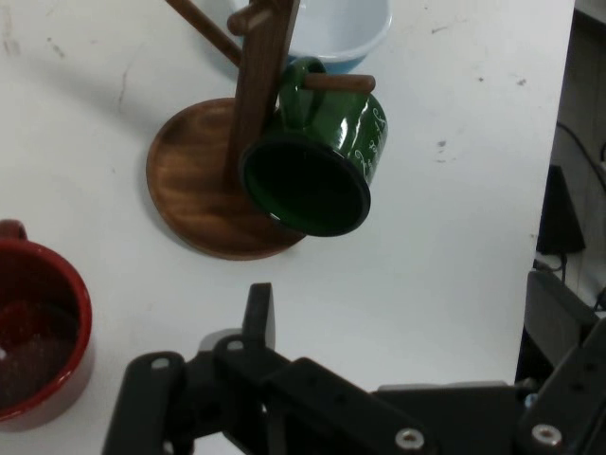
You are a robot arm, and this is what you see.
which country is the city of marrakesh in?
morocco

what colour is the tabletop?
white

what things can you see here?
there's a green mug hanging on a wooden mug tree, a red mug, a white and blue bowl-like thing, and a black gripper over a white table.

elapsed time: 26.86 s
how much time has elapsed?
26.86 seconds have elapsed.

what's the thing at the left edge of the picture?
a red mug

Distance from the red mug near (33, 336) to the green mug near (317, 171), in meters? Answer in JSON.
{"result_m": 0.219}

